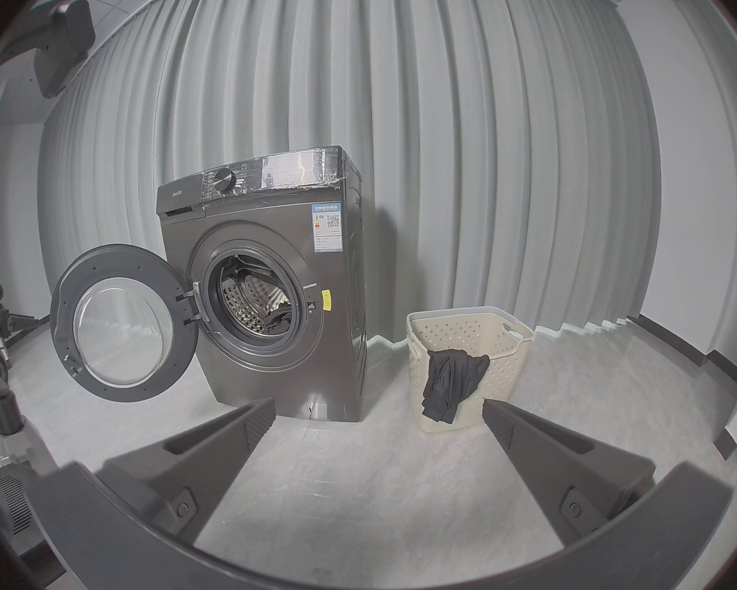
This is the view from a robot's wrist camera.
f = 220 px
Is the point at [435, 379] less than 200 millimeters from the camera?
Nope
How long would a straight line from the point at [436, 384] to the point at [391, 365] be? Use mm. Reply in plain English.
The distance is about 541 millimeters.
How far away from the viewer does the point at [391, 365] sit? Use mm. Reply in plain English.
The camera is 1035 millimeters from the point at [391, 365].
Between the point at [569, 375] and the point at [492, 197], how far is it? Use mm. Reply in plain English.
Around 951 millimeters, point to point.
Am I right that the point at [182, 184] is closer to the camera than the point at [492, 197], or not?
Yep
